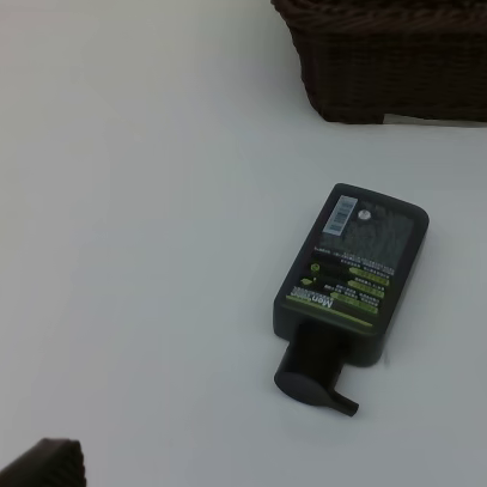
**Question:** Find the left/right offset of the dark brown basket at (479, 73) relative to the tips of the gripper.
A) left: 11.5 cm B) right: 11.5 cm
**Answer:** B

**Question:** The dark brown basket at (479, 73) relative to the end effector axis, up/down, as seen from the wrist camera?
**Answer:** up: 1.2 cm

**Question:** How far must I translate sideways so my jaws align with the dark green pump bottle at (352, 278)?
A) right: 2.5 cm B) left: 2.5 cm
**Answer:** A

